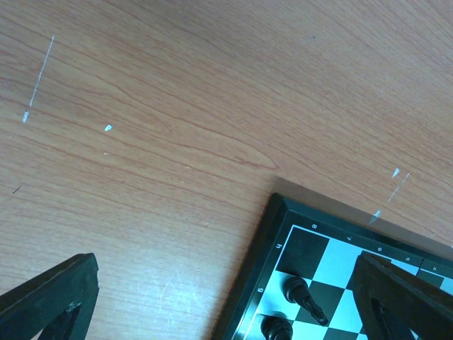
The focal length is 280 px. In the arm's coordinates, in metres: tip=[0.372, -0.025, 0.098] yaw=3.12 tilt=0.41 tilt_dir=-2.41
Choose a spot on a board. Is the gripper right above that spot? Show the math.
Board: pixel (301, 241)
Going straight down, the gripper lands at: (185, 206)
Offset right in the picture ≈ 0.074 m
Offset up in the picture ≈ -0.025 m
Picture right, in the arm's axes = (cos(yaw), sin(yaw)) = (cos(3.12), sin(3.12)) = (-1.000, 0.022)
Picture up, in the arm's axes = (-sin(yaw), cos(yaw)) = (-0.022, -1.000)
Move = offset right · picture right + offset up · picture up = 0.074 · (-1.000, 0.022) + (-0.025) · (-0.022, -1.000) = (-0.073, 0.027) m
Target = tip + move = (0.372, -0.025) + (-0.073, 0.027) = (0.299, 0.002) m
Length of the move = √((-0.073)² + 0.027²) = 0.078 m
Lined up (within 0.02 m)? 0.078 ≥ 0.02, so no
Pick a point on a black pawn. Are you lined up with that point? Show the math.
Black pawn: pixel (276, 329)
Going straight down, the gripper lands at: (185, 206)
Offset right in the picture ≈ 0.056 m
Offset up in the picture ≈ -0.084 m
Picture right, in the arm's axes = (cos(yaw), sin(yaw)) = (cos(3.12), sin(3.12)) = (-1.000, 0.022)
Picture up, in the arm's axes = (-sin(yaw), cos(yaw)) = (-0.022, -1.000)
Move = offset right · picture right + offset up · picture up = 0.056 · (-1.000, 0.022) + (-0.084) · (-0.022, -1.000) = (-0.054, 0.085) m
Target = tip + move = (0.372, -0.025) + (-0.054, 0.085) = (0.318, 0.060) m
Length of the move = √((-0.054)² + 0.085²) = 0.101 m
Lined up (within 0.02 m)? 0.101 ≥ 0.02, so no
